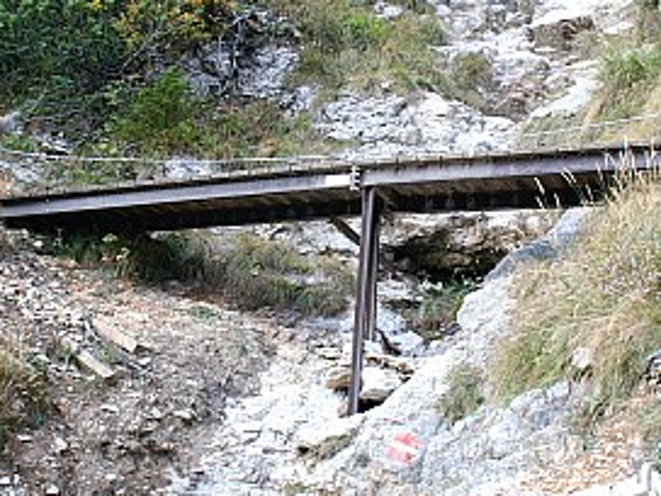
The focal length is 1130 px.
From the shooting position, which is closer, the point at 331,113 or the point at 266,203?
the point at 266,203

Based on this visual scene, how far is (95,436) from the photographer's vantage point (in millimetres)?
7634

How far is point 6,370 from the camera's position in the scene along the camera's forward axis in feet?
24.5

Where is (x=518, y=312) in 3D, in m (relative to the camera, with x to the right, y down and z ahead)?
(1.14, 0.39, 6.77)

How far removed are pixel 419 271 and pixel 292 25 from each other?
200 inches

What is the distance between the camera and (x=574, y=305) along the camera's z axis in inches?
243

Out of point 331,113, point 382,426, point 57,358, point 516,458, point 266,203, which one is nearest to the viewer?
point 516,458

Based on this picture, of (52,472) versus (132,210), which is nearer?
(52,472)

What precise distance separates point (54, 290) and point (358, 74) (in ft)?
18.1

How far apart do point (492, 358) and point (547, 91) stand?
23.2ft

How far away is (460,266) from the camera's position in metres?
10.5

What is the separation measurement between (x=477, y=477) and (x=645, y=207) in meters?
2.10

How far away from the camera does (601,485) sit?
493 cm

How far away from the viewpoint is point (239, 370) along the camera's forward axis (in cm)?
893

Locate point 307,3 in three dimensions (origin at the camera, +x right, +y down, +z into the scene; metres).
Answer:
(-0.29, -3.19, 14.74)

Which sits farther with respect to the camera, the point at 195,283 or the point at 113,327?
the point at 195,283

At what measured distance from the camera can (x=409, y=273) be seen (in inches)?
418

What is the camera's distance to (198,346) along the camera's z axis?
906 centimetres

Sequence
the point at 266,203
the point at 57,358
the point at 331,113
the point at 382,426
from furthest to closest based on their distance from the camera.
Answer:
the point at 331,113, the point at 266,203, the point at 57,358, the point at 382,426

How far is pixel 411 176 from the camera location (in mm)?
8583

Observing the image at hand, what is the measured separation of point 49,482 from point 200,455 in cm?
116

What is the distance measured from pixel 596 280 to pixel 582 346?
21.8 inches

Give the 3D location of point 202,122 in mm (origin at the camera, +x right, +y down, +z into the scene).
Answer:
(-1452, -1436, 13008)
